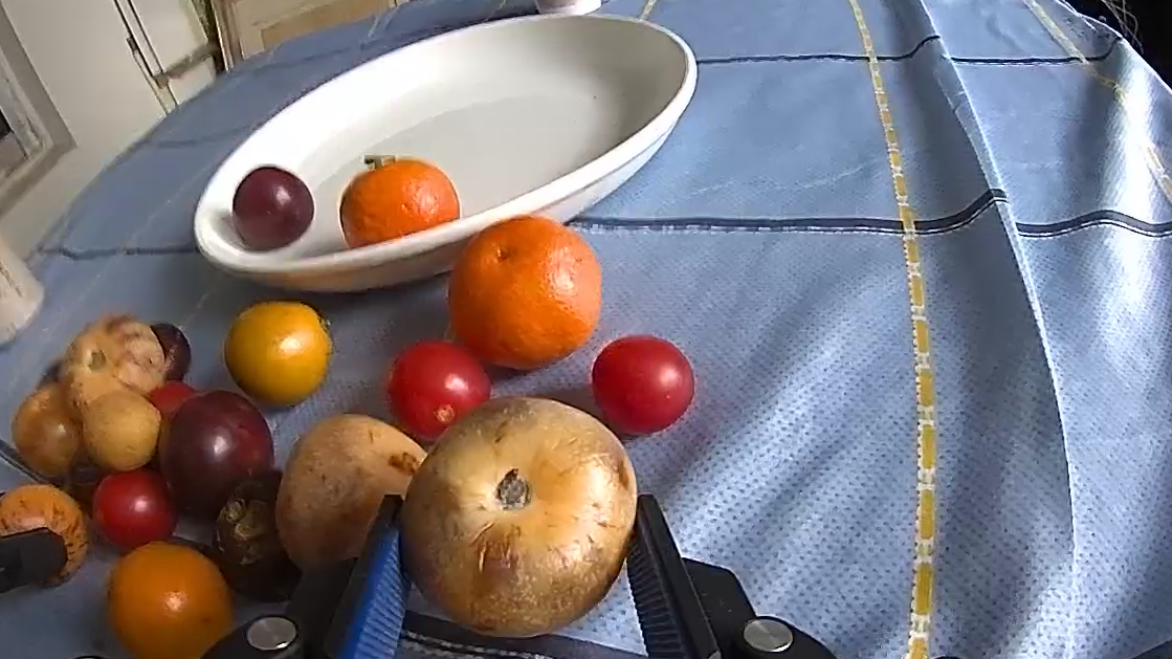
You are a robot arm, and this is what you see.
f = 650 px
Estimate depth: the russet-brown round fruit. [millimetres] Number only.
105
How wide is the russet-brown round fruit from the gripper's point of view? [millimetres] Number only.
41
